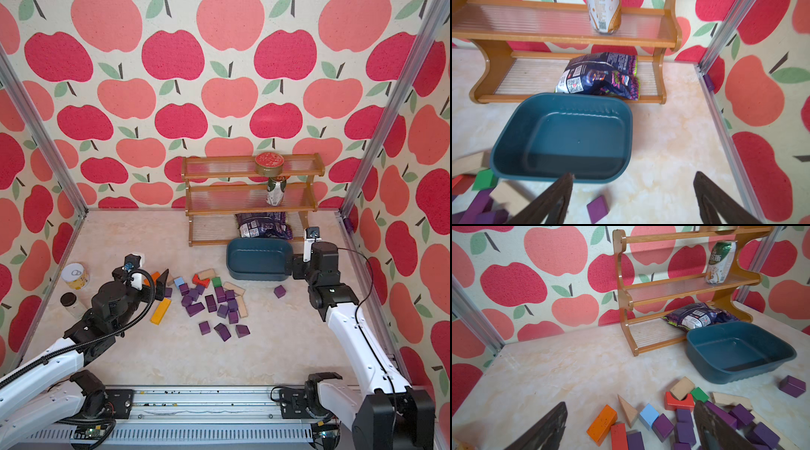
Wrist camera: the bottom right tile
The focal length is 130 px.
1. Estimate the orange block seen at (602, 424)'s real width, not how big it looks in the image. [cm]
3.6 centimeters
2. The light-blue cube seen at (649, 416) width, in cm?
3.7 centimeters
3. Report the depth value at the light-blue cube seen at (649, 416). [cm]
25.3 centimeters
